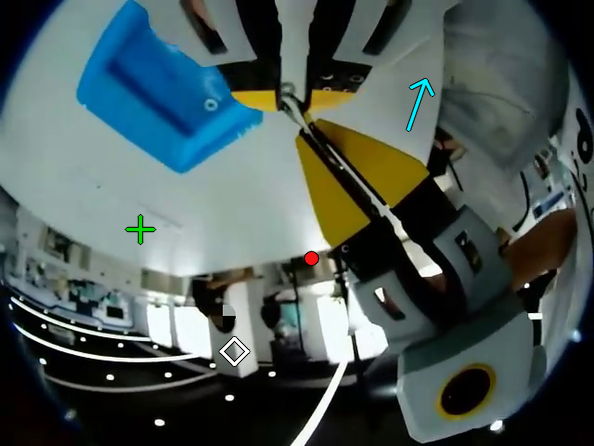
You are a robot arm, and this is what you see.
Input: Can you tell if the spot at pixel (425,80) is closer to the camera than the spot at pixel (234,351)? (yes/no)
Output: Yes
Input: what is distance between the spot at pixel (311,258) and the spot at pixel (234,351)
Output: 241.3 cm
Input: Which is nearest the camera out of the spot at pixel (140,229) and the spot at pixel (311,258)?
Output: The spot at pixel (140,229)
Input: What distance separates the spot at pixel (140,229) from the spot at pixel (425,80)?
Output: 66.6 cm
